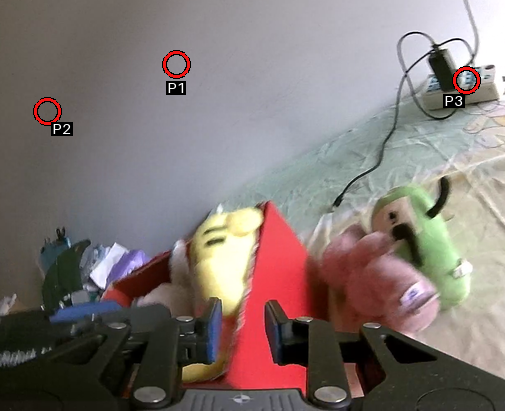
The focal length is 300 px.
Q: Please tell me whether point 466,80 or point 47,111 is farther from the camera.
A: Comparing point 466,80 with point 47,111, the object at greater depth is point 47,111.
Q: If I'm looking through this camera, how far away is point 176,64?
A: Point 176,64 appears at a camera distance of 62.7 centimeters.
